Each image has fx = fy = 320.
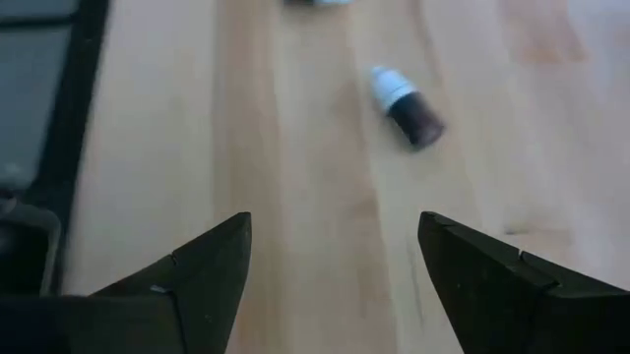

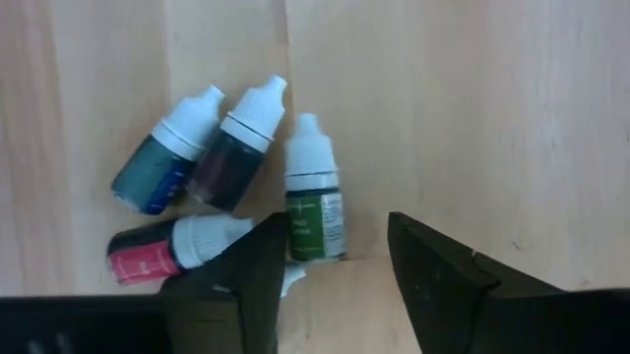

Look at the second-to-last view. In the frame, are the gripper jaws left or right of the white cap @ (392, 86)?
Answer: Left.
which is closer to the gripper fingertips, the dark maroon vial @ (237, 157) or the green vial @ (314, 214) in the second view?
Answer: The green vial.
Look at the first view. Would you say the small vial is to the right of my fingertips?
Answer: Yes.
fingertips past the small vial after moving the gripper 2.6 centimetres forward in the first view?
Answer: No.
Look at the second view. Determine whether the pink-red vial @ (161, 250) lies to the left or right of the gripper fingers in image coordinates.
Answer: Left.
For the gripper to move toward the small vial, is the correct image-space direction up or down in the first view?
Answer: Up.
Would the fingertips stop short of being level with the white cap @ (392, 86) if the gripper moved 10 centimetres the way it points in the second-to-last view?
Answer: No.
